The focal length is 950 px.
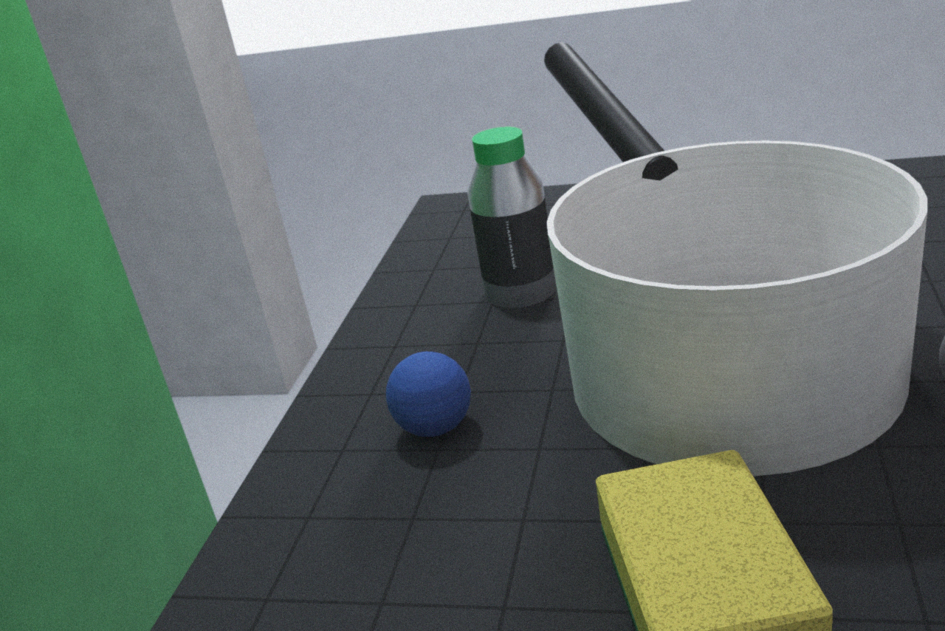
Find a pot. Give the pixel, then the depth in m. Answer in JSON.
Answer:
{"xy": [734, 343], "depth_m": 0.388}

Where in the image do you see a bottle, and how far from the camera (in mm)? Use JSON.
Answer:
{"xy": [509, 221], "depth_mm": 565}

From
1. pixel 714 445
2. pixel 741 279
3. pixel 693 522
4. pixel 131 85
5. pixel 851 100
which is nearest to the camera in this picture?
pixel 693 522

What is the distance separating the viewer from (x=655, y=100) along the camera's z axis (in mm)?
3446

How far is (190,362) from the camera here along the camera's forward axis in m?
2.05

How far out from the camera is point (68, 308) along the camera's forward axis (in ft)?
2.70

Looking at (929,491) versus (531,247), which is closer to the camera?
(929,491)

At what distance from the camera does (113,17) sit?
1.69 meters

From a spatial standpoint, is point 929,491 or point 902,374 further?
point 902,374

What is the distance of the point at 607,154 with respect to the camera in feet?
9.95

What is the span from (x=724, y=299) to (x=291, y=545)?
0.22 m

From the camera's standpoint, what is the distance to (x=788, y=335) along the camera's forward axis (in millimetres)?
383

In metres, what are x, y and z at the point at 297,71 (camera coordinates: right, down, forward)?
(-0.883, -1.229, 4.803)

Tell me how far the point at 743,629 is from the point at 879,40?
3835mm

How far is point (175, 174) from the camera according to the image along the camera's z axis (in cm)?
183.0

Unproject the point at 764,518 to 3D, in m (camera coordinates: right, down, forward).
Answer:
(0.108, 0.075, 0.352)

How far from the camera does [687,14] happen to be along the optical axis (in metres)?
4.54

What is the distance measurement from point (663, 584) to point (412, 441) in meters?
0.18
